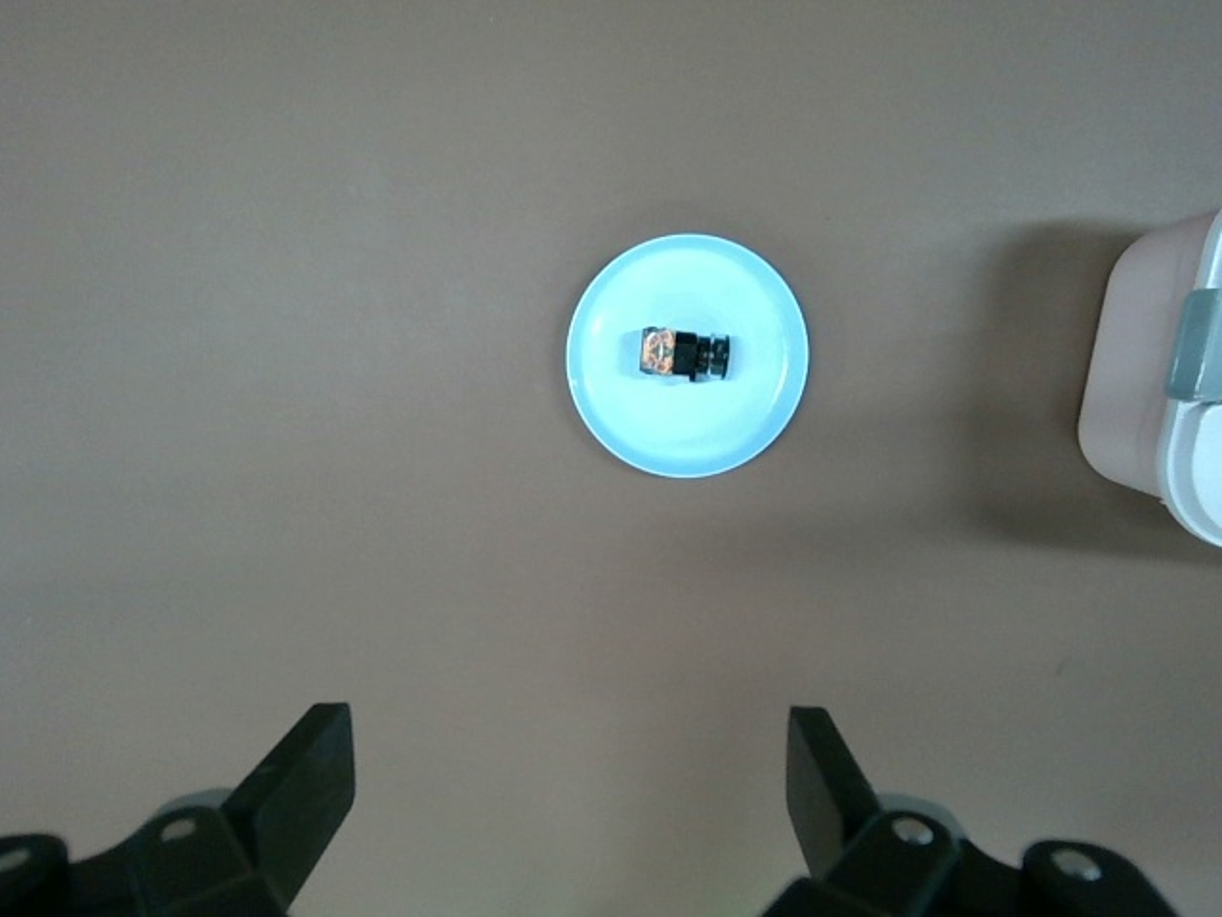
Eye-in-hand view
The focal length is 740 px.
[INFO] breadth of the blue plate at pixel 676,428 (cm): 18.6
